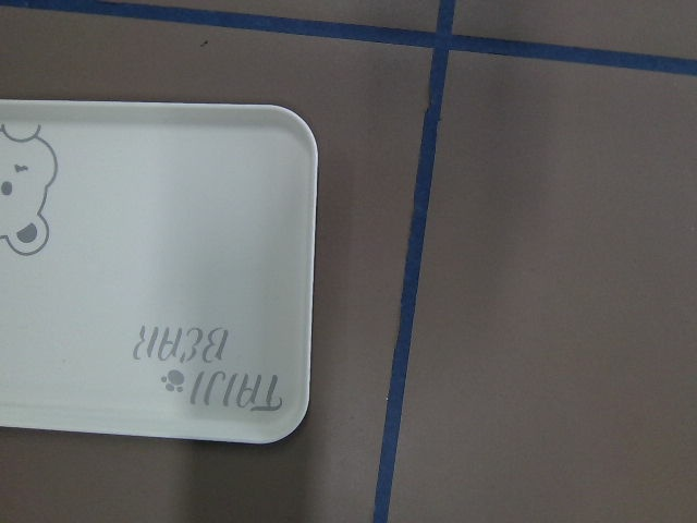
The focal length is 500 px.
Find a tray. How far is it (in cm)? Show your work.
Location: (158, 220)
Edge pixels: (151, 435), (159, 103)
Apparent size = √((159 - 151)² + (435 - 103)²) = 332 px
Actual size ≈ 22.5 cm
Distance = focal length × actual size / apparent size = 500 × 22.5 / 332 = 33.9 cm
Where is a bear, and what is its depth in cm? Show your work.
Location: (27, 158)
Edge pixels: (28, 137), (28, 254)
Apparent size = 254 - 137 = 117 px
Actual size ≈ 8.1 cm
Distance = focal length × actual size / apparent size = 500 × 8.1 / 117 = 34.6 cm
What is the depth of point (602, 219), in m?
0.33
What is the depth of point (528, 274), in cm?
33.4
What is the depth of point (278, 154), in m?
0.34
